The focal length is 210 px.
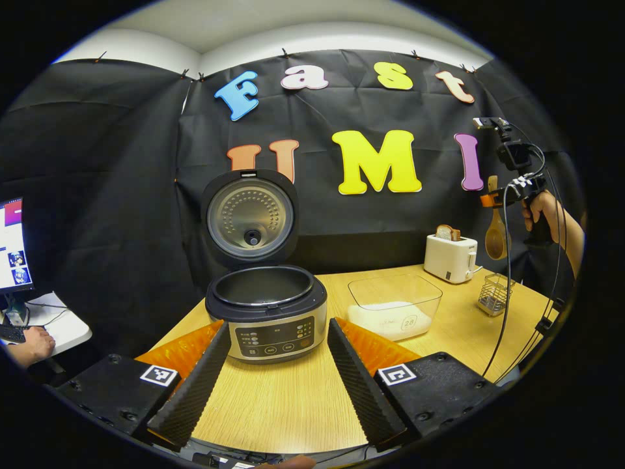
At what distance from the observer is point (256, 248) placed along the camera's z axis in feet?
1.434

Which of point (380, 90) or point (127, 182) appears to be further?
point (380, 90)

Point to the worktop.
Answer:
(285, 397)

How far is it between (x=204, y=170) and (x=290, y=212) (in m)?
0.594

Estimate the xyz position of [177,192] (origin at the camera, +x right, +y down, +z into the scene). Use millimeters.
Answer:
(-599, -220, 766)

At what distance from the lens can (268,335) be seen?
24.5 cm

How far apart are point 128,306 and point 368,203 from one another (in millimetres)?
1070

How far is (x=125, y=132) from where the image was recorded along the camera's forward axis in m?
0.494

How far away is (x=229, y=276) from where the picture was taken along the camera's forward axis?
1.229ft

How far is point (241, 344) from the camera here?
0.241m

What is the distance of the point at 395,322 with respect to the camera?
1.068 ft

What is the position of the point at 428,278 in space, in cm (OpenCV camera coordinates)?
(41.0, 16.8, 62.3)

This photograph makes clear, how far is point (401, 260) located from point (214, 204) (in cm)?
70.7

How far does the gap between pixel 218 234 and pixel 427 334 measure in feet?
1.644

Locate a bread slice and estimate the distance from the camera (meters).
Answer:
(447, 232), 0.593 meters

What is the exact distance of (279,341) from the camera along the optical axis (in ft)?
0.830

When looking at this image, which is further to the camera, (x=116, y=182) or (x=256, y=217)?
(x=116, y=182)

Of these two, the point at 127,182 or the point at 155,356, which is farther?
the point at 127,182

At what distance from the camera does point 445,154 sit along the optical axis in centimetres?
63.0
